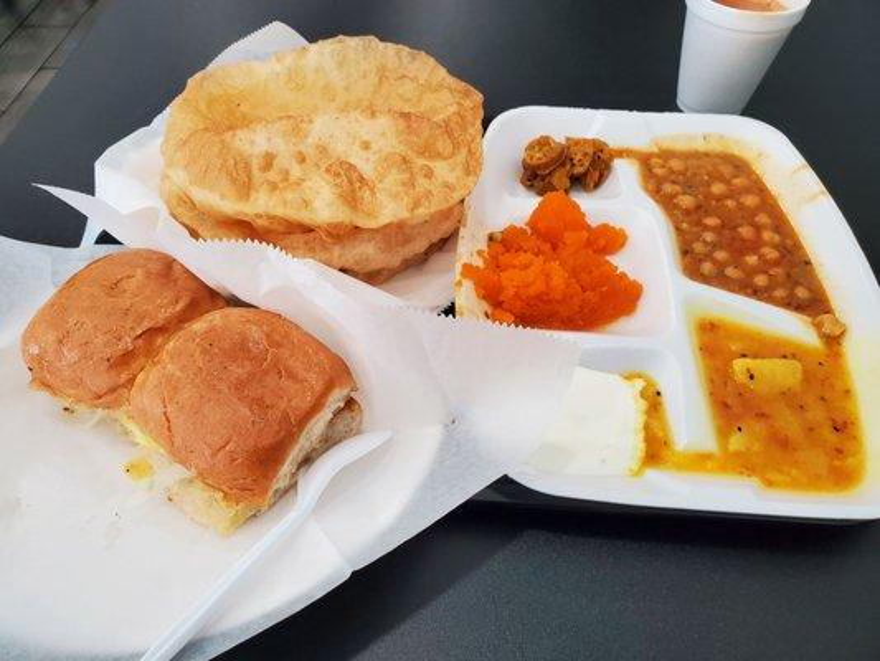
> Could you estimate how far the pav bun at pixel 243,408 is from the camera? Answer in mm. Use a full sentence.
Measured from the camera, the pav bun at pixel 243,408 is 455 mm away.
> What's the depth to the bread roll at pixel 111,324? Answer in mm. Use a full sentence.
The depth of the bread roll at pixel 111,324 is 484 mm.
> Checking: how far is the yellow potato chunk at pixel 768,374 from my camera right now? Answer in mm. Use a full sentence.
The camera is separated from the yellow potato chunk at pixel 768,374 by 539 mm.
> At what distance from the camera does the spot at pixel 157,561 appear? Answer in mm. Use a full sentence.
From where the picture was taken, the spot at pixel 157,561 is about 448 mm away.
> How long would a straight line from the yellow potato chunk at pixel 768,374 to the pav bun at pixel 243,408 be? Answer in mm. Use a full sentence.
The direct distance between the yellow potato chunk at pixel 768,374 and the pav bun at pixel 243,408 works out to 251 mm.
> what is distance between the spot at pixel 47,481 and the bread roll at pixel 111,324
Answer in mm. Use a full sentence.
The direct distance between the spot at pixel 47,481 and the bread roll at pixel 111,324 works out to 70 mm.
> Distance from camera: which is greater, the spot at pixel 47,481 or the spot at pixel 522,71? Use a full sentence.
Comparing the spot at pixel 47,481 with the spot at pixel 522,71, the object at greater depth is the spot at pixel 522,71.
